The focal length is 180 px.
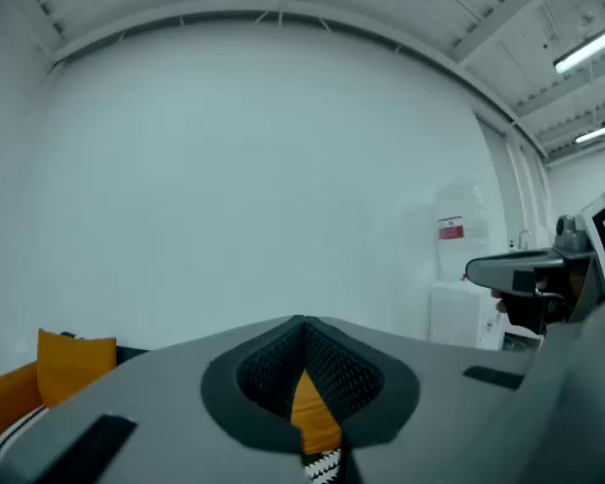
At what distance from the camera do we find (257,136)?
28.00 inches

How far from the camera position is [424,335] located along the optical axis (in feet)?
2.768

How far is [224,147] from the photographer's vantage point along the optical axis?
68.2cm

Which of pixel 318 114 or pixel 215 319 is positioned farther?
pixel 318 114

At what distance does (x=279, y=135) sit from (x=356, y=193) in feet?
1.448

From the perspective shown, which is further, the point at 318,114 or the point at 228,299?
the point at 318,114

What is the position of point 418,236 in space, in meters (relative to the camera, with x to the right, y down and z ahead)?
(0.609, -0.024, 0.854)

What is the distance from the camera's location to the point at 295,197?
73.8 centimetres

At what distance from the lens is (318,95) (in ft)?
2.555

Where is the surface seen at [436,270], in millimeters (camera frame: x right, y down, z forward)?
(741, 171, 868)

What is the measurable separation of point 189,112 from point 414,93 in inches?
58.09

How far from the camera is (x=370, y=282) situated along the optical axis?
792 mm

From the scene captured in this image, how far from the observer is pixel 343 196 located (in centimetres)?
78.1

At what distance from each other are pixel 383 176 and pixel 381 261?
42.4 centimetres

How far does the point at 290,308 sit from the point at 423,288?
0.700 metres

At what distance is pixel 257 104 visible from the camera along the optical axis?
28.07 inches

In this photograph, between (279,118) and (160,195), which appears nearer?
(160,195)

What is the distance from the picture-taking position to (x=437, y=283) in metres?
0.796

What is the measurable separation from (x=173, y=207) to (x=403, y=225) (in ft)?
3.492

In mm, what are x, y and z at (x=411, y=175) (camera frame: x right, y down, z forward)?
(603, -362, 865)

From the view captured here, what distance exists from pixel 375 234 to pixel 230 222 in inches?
25.11
